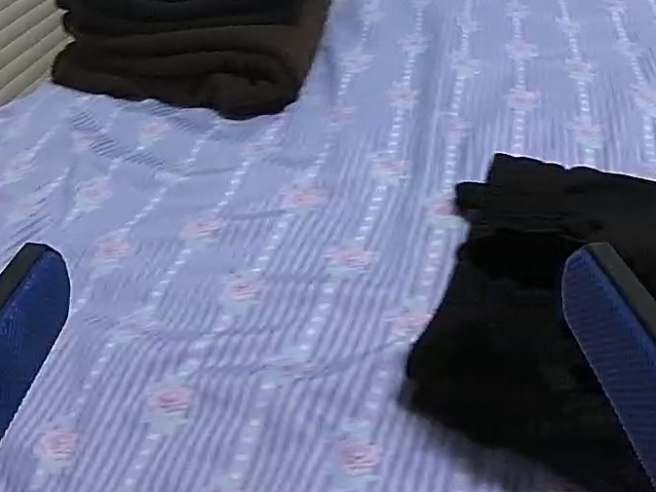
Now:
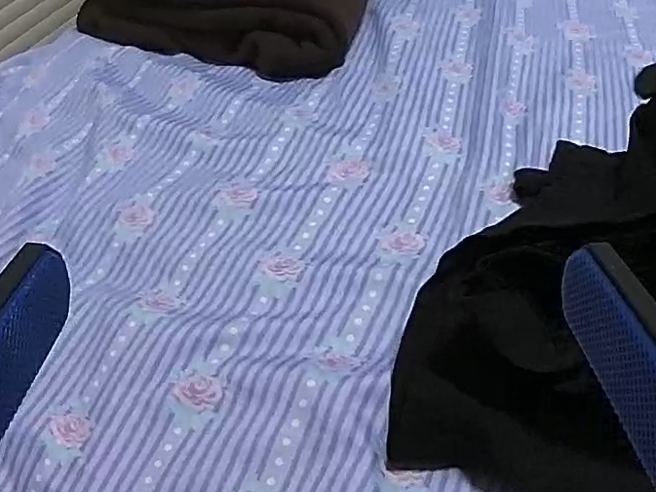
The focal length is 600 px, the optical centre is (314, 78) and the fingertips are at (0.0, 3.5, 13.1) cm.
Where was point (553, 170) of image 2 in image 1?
[492, 183]
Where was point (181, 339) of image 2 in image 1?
[154, 356]
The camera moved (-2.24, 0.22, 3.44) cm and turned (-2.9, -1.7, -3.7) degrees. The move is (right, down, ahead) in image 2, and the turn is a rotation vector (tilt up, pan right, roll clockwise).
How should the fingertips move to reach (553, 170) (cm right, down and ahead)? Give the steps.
In image 1: (492, 183)
Lens distortion: too large to triangulate
Estimated depth ≈ 31.7 cm
Right of the camera ≈ 13.5 cm
Down from the camera ≈ 5.2 cm
From the fingertips = (right, down, depth) - fingertips = (13.5, 5.2, 31.7) - (0.0, 3.5, 13.1) = (13.5, 1.7, 18.6) cm
Would the fingertips close on that exact spot? no
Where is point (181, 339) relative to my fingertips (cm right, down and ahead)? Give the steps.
In image 1: (154, 356)
Lens distortion: too large to triangulate
Estimated depth ≈ 27.5 cm
Right of the camera ≈ -6.6 cm
Down from the camera ≈ 13.1 cm
From the fingertips = (right, down, depth) - fingertips = (-6.6, 13.1, 27.5) - (0.0, 3.5, 13.1) = (-6.6, 9.6, 14.4) cm
Would the fingertips close on that exact spot? no
